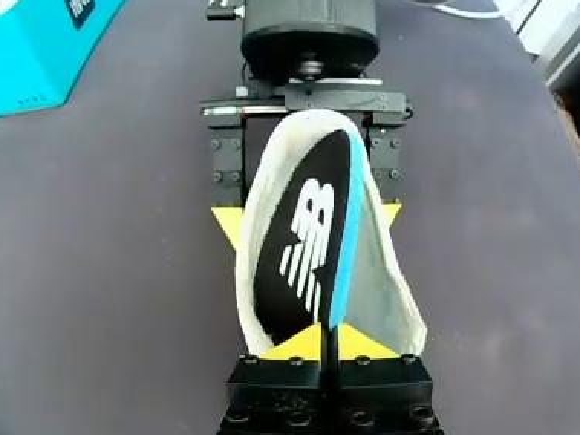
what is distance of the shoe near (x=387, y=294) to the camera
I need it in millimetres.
The shoe near (x=387, y=294) sits about 140 mm away.
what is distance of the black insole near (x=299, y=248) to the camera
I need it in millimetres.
The black insole near (x=299, y=248) sits about 134 mm away.
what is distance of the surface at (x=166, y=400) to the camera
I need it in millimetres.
The surface at (x=166, y=400) sits about 196 mm away.
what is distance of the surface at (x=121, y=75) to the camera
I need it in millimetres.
The surface at (x=121, y=75) sits about 298 mm away.
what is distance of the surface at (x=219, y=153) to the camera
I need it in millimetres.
The surface at (x=219, y=153) sits about 201 mm away.
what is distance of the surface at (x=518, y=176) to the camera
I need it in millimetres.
The surface at (x=518, y=176) sits about 280 mm away.
